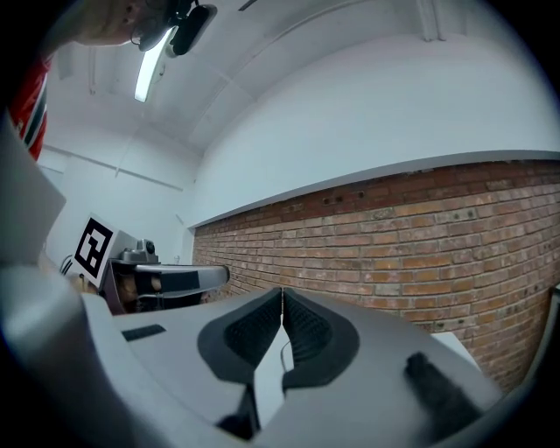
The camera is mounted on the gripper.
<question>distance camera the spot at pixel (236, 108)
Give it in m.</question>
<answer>1.635m</answer>
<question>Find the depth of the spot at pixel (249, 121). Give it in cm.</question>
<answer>138.5cm</answer>
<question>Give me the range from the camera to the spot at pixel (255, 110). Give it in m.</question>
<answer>1.388m</answer>
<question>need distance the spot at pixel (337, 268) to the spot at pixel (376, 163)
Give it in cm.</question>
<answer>53.9cm</answer>
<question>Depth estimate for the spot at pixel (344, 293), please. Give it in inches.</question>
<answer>22.9in</answer>
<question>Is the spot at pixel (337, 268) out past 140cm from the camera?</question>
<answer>no</answer>
